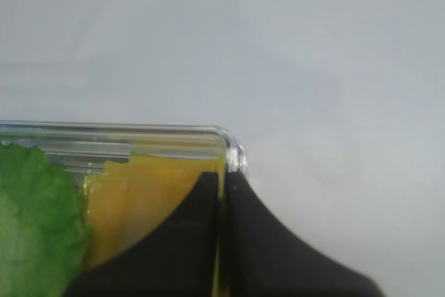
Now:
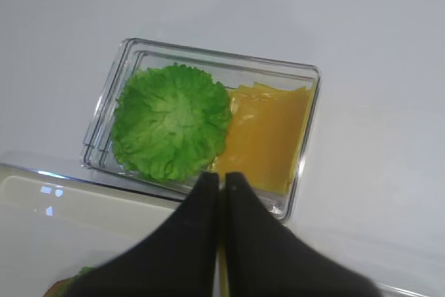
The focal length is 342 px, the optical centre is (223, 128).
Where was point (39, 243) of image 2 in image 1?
out of view
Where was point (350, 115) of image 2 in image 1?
[313, 180]
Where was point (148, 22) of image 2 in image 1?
out of view
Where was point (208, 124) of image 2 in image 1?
[51, 257]
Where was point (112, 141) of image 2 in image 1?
out of view
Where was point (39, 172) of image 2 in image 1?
out of view
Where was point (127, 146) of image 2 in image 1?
out of view
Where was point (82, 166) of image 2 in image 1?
out of view
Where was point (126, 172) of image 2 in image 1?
out of view
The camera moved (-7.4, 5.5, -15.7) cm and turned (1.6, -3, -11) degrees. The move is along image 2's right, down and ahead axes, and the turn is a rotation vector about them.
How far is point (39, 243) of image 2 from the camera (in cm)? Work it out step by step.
Match in image 1: out of view, so can't triangulate
Depth ~ 37.6 cm
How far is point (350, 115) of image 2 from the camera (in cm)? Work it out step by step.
Match in image 1: (313, 180)
Lens distortion: small
Corrected for the turn = (313, 180) rotated by (-1.6, 3, 11) degrees = (320, 209)
Disparity in y = 209 - 115 = 94 px
Pixels from centre = 209 - 128 = 81 px
Depth = (focal length * move down - pixels from centre * move ahead) / disparity = (342 * 5.5 - 81 * (-15.7)) / 94 = (1881 - (-1271.7)) / 94 = 3152.7 / 94 = 33.5 cm
